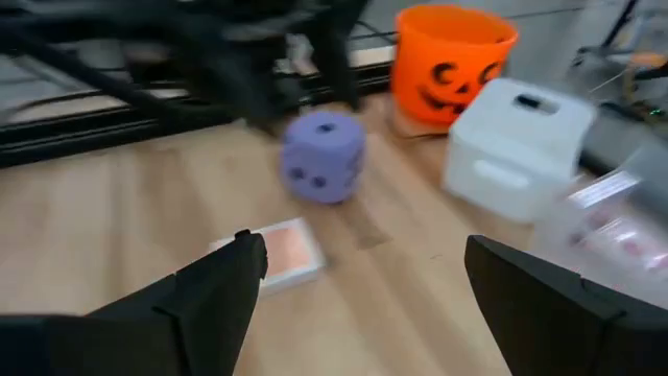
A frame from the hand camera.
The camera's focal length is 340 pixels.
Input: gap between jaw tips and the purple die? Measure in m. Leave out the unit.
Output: 0.254
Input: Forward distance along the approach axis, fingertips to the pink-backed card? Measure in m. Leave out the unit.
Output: 0.190
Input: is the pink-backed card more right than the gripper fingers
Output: no
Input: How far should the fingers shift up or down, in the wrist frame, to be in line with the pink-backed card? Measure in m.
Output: 0.119 down
